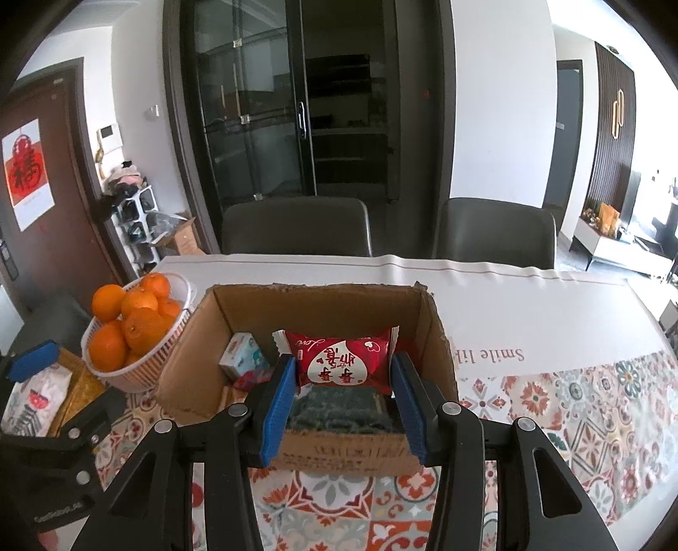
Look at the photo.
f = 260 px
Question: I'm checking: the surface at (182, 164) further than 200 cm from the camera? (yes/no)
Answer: no

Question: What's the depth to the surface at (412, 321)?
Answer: ~27 cm

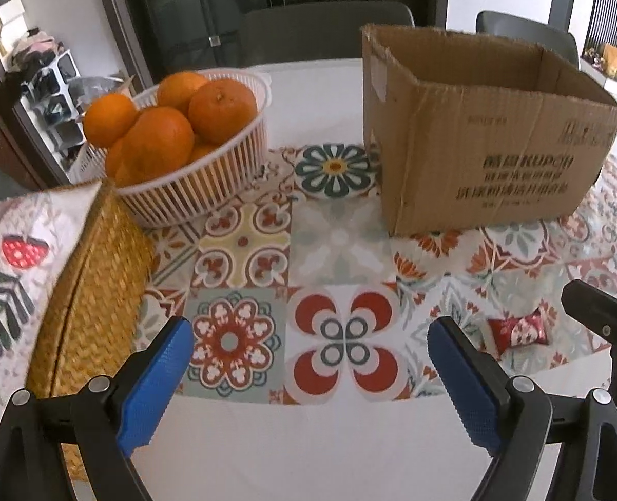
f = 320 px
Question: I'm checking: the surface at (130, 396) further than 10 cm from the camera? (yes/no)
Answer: no

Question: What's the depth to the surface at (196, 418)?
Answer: ~21 cm

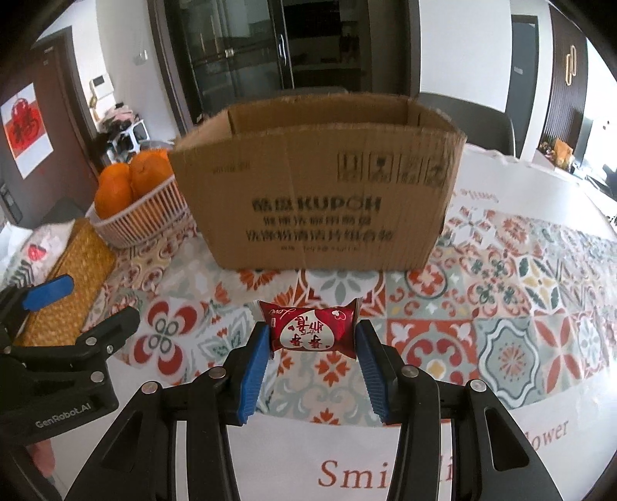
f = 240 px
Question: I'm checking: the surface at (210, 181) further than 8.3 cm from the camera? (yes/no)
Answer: yes

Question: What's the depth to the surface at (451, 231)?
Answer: ~27 cm

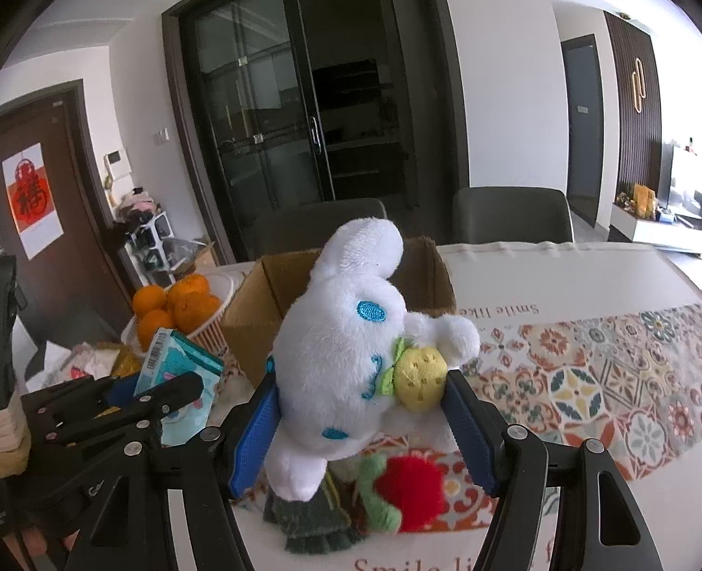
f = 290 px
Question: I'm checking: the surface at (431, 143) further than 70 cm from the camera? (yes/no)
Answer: yes

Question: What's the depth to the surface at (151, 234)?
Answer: ~149 cm

